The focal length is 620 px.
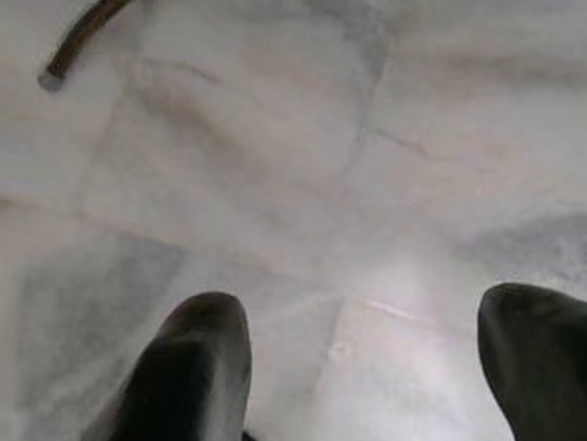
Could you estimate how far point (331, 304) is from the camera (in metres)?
0.659

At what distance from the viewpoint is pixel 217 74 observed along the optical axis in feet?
2.409

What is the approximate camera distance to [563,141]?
70.8cm

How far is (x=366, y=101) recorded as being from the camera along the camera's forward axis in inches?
28.39

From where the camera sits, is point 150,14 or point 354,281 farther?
point 150,14

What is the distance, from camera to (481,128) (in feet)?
2.332

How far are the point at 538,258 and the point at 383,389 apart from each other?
0.225 meters

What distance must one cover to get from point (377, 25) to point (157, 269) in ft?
1.265

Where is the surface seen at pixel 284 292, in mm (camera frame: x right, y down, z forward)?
(-10, 79, 663)

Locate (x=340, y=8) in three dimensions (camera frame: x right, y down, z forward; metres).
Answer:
(0.057, -0.252, 0.755)

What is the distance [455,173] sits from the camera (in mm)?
697

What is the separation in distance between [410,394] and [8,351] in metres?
0.434

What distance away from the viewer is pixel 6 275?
67.9 cm

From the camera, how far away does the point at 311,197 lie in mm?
691

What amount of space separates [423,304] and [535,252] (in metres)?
0.140

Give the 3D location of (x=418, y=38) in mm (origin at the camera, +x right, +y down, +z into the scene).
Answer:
(149, -213, 742)

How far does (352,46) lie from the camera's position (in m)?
0.740

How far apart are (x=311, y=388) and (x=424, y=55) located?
406 mm

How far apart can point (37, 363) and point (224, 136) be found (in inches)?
12.73
